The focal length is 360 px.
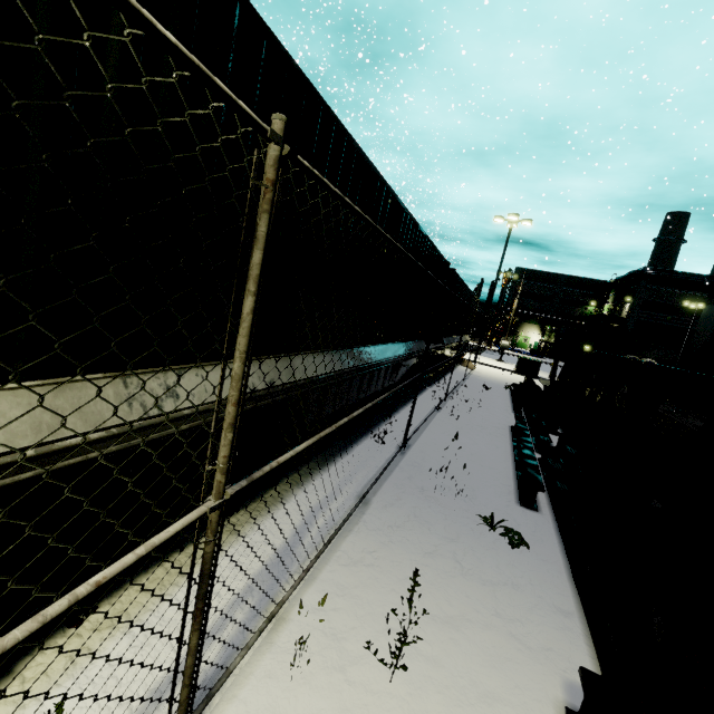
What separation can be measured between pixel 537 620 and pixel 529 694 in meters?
0.81

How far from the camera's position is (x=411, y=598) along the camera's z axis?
2.40 m

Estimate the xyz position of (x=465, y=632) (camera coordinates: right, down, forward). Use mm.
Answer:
(926, 2341, 3039)

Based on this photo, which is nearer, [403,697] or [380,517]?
[403,697]

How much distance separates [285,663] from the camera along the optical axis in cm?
248

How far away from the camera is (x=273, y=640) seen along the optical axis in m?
2.61

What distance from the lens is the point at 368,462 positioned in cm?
562

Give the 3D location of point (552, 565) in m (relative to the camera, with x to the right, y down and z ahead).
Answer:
(2.31, 2.46, 4.21)

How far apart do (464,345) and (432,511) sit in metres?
18.1

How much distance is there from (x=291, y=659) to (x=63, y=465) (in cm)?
203

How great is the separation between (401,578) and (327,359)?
246 centimetres

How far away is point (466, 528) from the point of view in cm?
461

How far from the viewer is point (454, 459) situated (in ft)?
22.4

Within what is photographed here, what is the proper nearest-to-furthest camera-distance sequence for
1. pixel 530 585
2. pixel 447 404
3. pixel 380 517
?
1. pixel 530 585
2. pixel 380 517
3. pixel 447 404

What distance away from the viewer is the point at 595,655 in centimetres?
309

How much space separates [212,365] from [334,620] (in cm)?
227

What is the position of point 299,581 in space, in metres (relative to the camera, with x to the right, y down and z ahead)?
(-0.49, 1.91, 3.04)

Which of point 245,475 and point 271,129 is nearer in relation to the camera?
point 271,129

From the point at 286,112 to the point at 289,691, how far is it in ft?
13.7

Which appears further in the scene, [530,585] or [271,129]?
[530,585]

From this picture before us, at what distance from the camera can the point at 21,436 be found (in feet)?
5.15

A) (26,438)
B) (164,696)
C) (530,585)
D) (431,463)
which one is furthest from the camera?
(431,463)

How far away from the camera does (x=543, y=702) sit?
2592 mm
